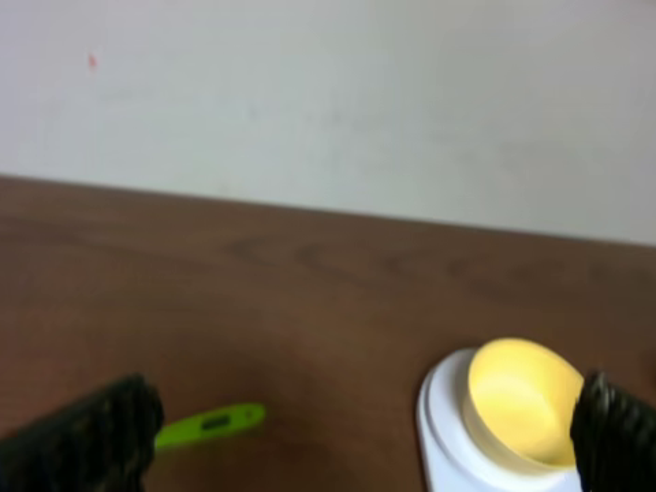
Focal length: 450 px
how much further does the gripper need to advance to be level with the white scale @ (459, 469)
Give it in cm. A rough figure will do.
The white scale @ (459, 469) is 18 centimeters ahead.
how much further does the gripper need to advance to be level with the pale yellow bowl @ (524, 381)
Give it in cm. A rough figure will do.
The pale yellow bowl @ (524, 381) is 25 centimeters ahead.
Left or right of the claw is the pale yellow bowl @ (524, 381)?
It's right for the pale yellow bowl @ (524, 381).
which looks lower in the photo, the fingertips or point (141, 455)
In the photo, point (141, 455) appears lower than the fingertips.
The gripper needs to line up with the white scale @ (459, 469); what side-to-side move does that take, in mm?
74 millimeters right to line up with the white scale @ (459, 469).
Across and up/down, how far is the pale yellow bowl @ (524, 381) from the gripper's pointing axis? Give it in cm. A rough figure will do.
The sideways and vertical offset from the gripper's axis to the pale yellow bowl @ (524, 381) is 14 centimeters right and 23 centimeters down.
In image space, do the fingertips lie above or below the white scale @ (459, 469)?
The fingertips appear above the white scale @ (459, 469) in the camera image.
